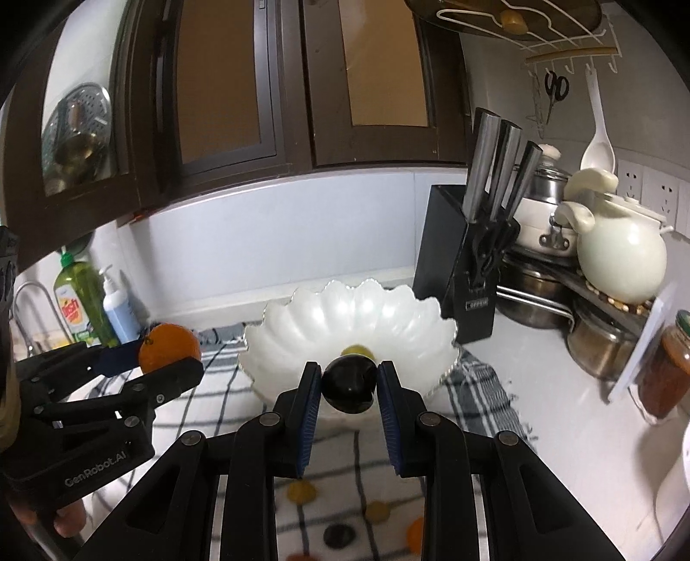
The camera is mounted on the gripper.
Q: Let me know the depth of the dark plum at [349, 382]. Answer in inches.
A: Looks like 4.3 in.
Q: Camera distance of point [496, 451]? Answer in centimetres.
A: Roughly 6.1 cm from the viewpoint.
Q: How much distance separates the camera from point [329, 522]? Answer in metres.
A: It's about 0.176 m away.
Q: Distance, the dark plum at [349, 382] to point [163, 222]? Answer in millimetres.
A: They're about 467 mm apart.
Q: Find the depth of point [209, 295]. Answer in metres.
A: The depth is 0.467 m.
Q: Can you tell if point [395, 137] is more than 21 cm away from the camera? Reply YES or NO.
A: YES.
